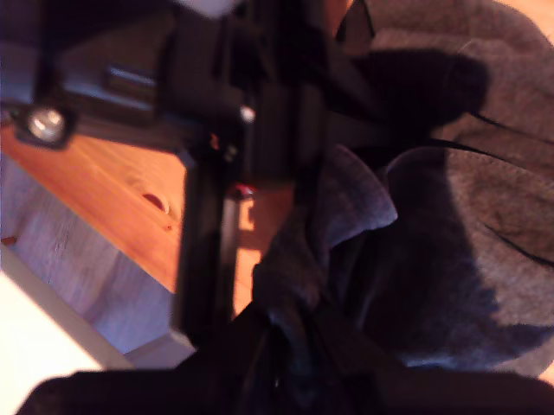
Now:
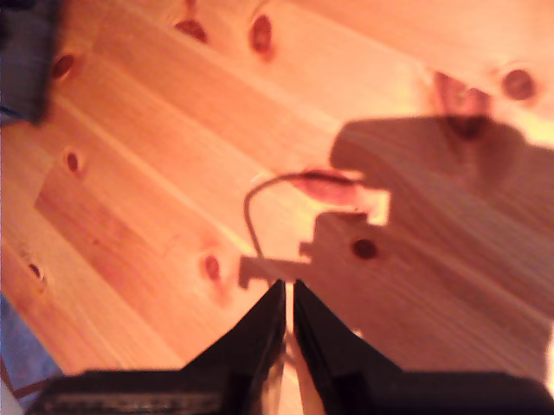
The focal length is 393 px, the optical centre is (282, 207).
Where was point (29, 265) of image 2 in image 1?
[144, 196]
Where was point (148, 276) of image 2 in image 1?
hidden
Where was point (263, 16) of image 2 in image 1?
out of view
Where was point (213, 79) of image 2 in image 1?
out of view
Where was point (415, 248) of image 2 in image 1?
out of view
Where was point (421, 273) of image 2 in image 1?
out of view
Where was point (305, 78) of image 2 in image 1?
out of view
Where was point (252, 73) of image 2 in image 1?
out of view
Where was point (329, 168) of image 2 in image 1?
out of view
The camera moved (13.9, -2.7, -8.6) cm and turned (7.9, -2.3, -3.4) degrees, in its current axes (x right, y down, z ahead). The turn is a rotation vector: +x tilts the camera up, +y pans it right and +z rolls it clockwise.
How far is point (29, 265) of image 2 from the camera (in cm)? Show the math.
Same point in image 1: (144, 196)
Lens distortion: small
Corrected for the turn = (144, 196) rotated by (-7.9, 2.3, 3.4) degrees = (160, 242)
Parallax in x = 160 - 29 = 131 px
Pixels from centre = 160 - 282 = -122 px
Depth = (focal length * move right - pixels from centre * move ahead) / parallax = (393 * 13.9 - (-122) * (-8.6)) / 131 = (5462.7 - 1049.2) / 131 = 4413.5 / 131 = 33.7 cm
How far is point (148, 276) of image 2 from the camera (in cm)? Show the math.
Same point in image 1: hidden, so can't triangulate
Estimated depth: about 28.6 cm
